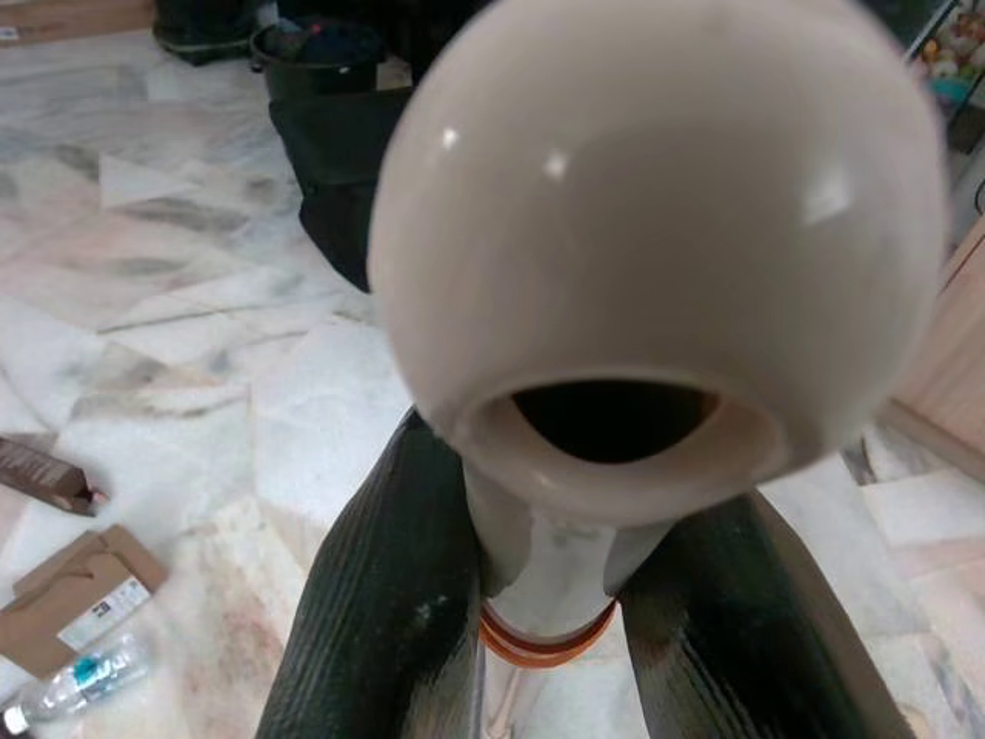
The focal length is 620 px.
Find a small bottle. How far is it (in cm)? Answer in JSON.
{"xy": [120, 661], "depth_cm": 71.5}
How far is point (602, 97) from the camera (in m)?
0.044
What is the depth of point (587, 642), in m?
0.089
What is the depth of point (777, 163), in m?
0.044
